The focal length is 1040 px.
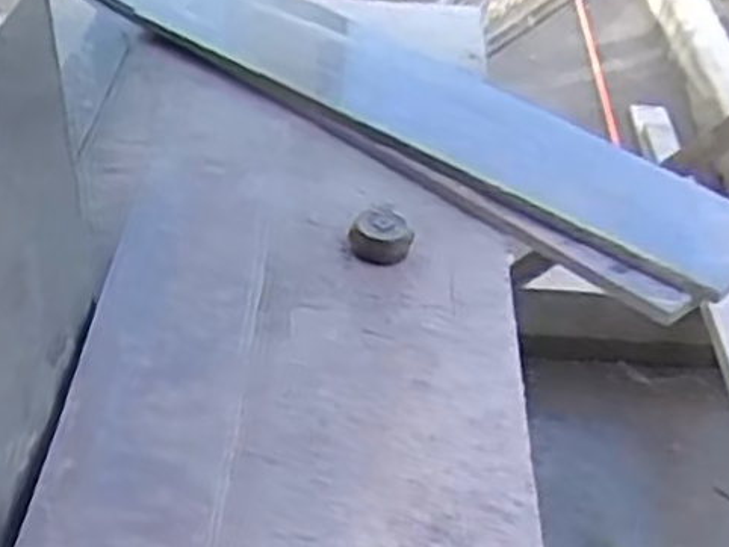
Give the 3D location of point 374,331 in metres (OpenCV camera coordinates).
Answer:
(0.011, 0.065, 1.153)

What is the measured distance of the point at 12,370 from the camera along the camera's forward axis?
2.682 feet

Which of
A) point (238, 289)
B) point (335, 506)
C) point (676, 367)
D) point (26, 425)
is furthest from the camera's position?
point (676, 367)

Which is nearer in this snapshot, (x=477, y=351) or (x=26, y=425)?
(x=26, y=425)

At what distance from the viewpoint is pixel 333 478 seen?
97.5cm

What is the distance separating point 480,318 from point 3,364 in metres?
0.565

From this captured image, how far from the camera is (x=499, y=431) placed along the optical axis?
1.032m

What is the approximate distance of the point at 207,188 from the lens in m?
1.307

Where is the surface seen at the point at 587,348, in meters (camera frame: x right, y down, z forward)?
(0.498, 0.168, 2.352)

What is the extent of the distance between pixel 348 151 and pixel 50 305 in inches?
26.56

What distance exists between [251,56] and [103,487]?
1067 mm

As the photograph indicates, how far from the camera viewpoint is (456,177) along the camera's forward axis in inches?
56.39

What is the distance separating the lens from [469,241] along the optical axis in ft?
4.374

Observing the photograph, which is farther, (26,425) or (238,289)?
(238,289)

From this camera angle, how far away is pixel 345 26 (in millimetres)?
1881

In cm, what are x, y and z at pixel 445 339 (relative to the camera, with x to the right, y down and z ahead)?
(8.9, 7.3, 115.3)

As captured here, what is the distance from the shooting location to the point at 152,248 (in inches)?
45.08

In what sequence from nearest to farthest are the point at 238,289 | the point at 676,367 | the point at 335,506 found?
the point at 335,506 < the point at 238,289 < the point at 676,367

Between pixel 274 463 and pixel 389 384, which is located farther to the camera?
pixel 389 384

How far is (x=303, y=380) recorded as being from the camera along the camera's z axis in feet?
3.495

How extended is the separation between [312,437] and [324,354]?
11.8cm

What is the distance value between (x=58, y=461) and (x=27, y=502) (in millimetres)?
42

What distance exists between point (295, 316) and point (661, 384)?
55.63 inches
